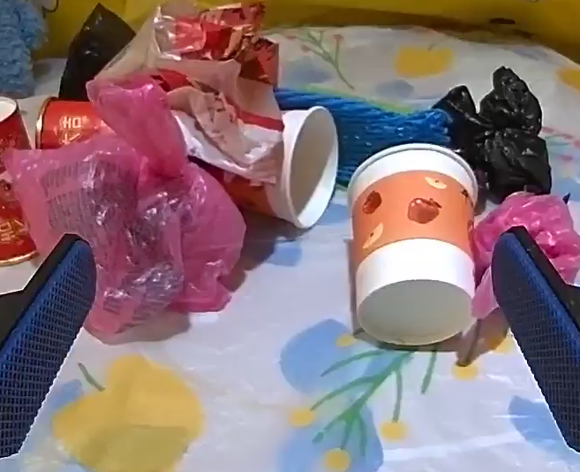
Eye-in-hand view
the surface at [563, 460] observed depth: 0.194 m
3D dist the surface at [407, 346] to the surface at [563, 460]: 0.094 m
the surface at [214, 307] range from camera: 0.271 m
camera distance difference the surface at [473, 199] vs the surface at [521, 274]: 0.170 m
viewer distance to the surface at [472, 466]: 0.199 m
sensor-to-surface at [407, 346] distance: 0.253 m
